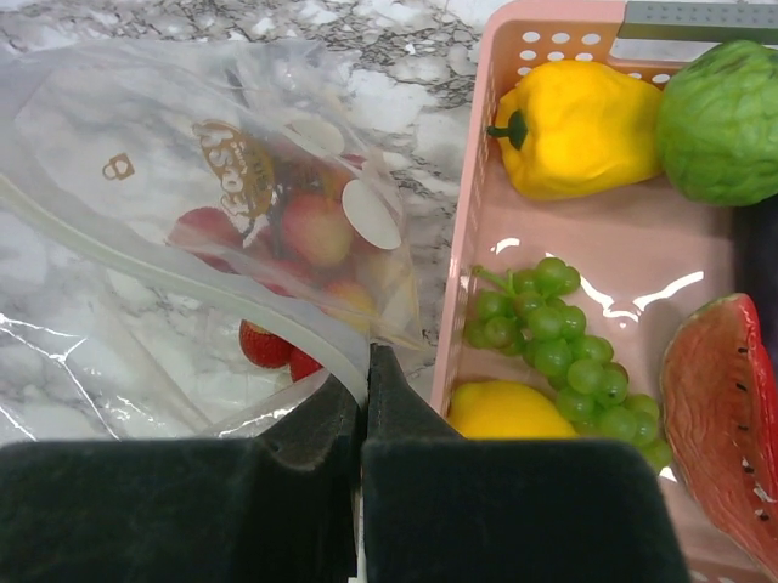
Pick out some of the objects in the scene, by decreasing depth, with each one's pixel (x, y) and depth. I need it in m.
pink plastic basket: [647, 256], 0.292 m
green grape bunch: [524, 313], 0.267 m
yellow lemon: [496, 409], 0.248 m
watermelon slice: [720, 392], 0.243 m
yellow bell pepper: [569, 129], 0.238 m

